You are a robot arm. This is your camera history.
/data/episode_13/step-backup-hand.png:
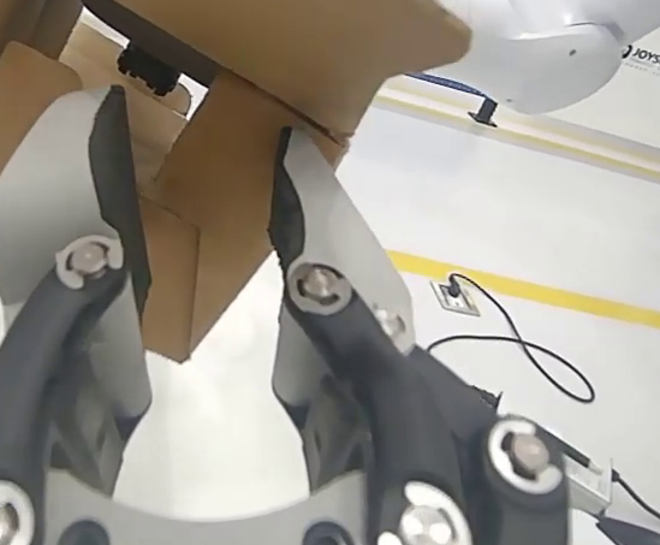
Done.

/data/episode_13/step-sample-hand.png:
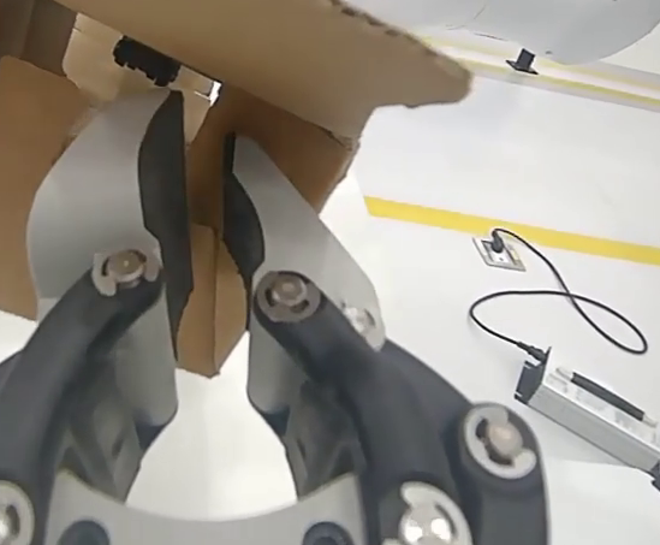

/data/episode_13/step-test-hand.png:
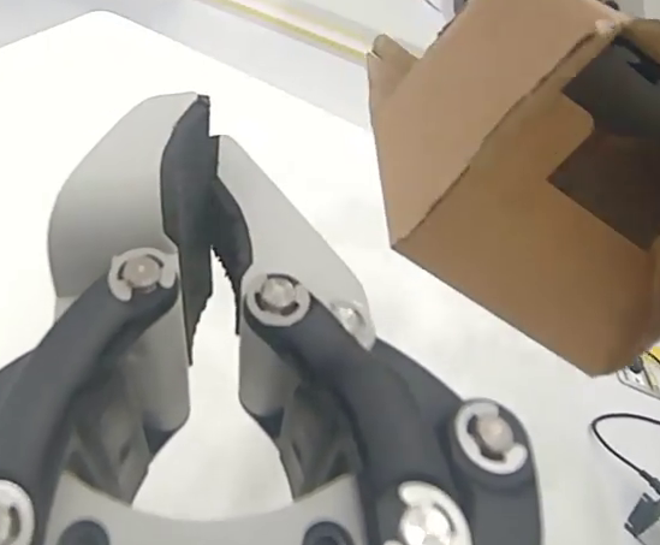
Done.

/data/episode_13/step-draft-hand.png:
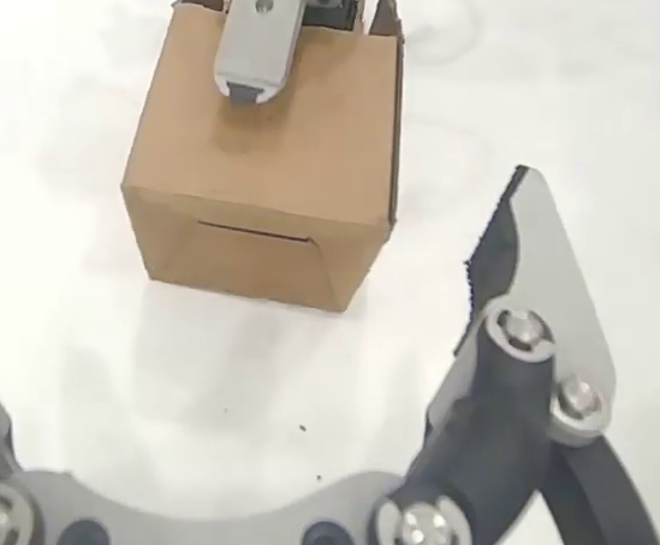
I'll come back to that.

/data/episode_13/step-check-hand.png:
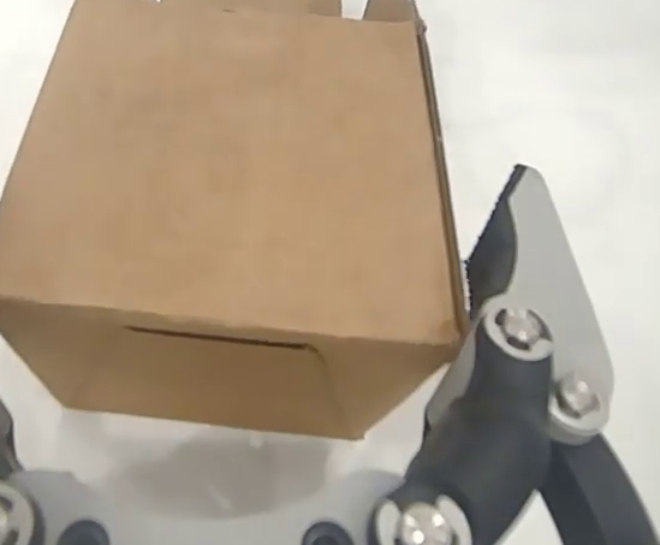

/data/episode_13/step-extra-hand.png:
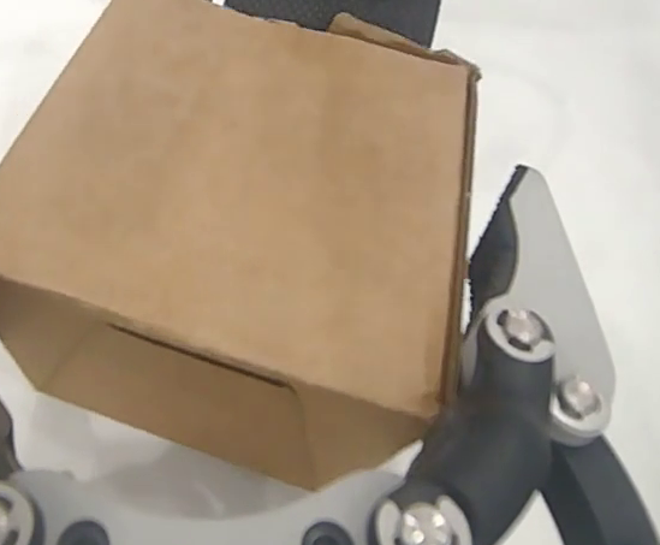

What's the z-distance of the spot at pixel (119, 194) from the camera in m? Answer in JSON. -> {"value_m": 0.09}
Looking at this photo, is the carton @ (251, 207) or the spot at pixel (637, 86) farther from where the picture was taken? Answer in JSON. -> {"value": "spot at pixel (637, 86)"}
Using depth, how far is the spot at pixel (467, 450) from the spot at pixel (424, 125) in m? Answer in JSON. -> {"value_m": 0.06}
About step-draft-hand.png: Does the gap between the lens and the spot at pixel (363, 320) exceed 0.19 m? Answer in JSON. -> {"value": true}
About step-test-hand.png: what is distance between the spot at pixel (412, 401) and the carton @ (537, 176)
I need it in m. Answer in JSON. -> {"value_m": 0.10}
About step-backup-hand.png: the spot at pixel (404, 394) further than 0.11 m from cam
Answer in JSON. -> {"value": false}
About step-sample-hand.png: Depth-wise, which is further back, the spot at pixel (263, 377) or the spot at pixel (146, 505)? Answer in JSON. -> {"value": "spot at pixel (146, 505)"}
